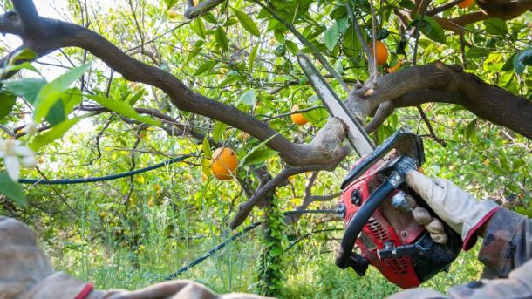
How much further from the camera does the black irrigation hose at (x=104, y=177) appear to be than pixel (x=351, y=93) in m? 0.8
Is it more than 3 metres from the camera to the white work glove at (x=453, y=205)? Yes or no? no
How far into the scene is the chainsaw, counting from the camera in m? 1.8
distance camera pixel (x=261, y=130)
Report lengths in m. 2.0
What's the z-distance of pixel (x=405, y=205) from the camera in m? 1.8
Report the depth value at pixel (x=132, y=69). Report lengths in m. 1.8
